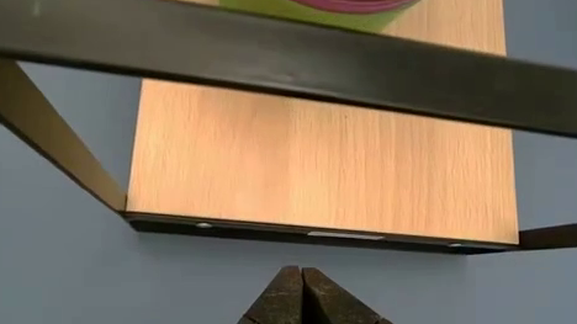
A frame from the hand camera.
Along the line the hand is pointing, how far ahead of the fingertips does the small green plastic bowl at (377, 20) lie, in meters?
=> 0.106 meters
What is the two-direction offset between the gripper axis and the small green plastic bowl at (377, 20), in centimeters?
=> 4.1 centimeters right / 7.6 centimeters up
